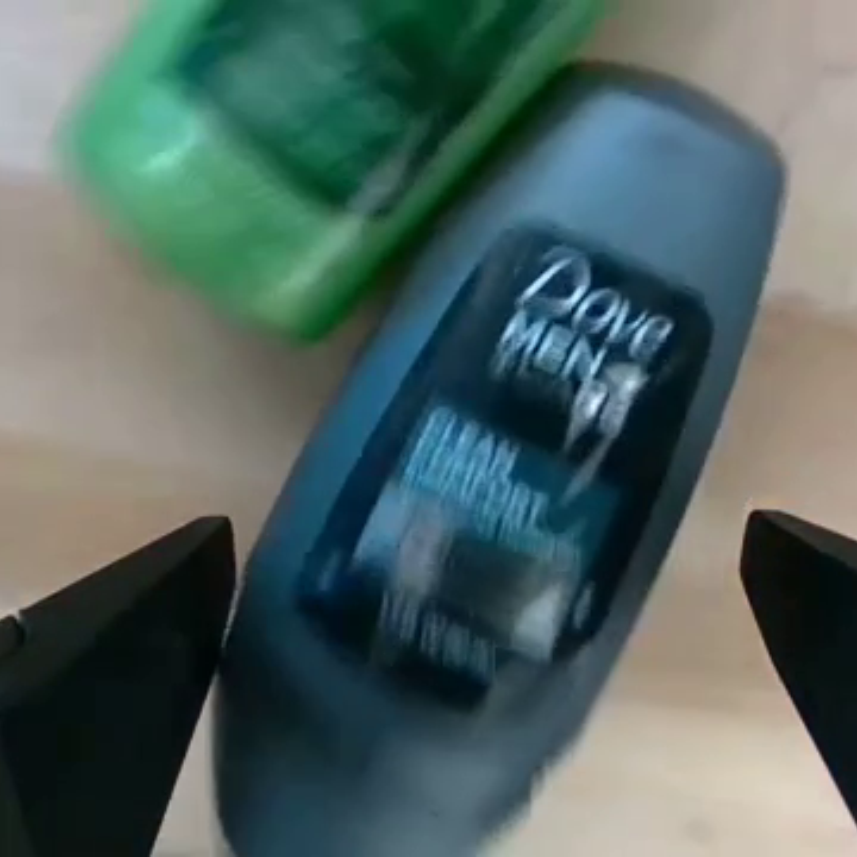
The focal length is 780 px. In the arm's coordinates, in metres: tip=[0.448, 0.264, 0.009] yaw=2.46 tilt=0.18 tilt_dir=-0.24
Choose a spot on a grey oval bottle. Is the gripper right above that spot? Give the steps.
Grey oval bottle: pixel (496, 477)
Where the gripper would land: (509, 559)
Gap right in the picture ≈ -0.001 m
Gap up in the picture ≈ 0.026 m
Picture right, in the arm's axes = (cos(yaw), sin(yaw)) = (cos(2.46), sin(2.46)) = (-0.777, 0.630)
Picture up, in the arm's axes = (-sin(yaw), cos(yaw)) = (-0.630, -0.777)
Move = gap right × picture right + gap up × picture up = -0.001 × (-0.777, 0.630) + 0.026 × (-0.630, -0.777) = (-0.016, -0.021) m
New position = tip + move = (0.448, 0.264) + (-0.016, -0.021) = (0.432, 0.243) m
Length of the move = √((-0.016)² + (-0.021)²) = 0.026 m
Lined up (within 0.02 m)? 0.026 ≥ 0.02, so no
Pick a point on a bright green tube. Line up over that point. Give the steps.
Bright green tube: pixel (310, 120)
Where the gripper would land: (509, 559)
Gap right in the picture ≈ -0.020 m
Gap up in the picture ≈ 0.057 m
Picture right, in the arm's axes = (cos(yaw), sin(yaw)) = (cos(2.46), sin(2.46)) = (-0.777, 0.630)
Picture up, in the arm's axes = (-sin(yaw), cos(yaw)) = (-0.630, -0.777)
Move = gap right × picture right + gap up × picture up = -0.020 × (-0.777, 0.630) + 0.057 × (-0.630, -0.777) = (-0.020, -0.057) m
New position = tip + move = (0.448, 0.264) + (-0.020, -0.057) = (0.428, 0.207) m
Length of the move = √((-0.020)² + (-0.057)²) = 0.060 m
Lined up before moving (within 0.02 m)? 0.060 ≥ 0.02, so no
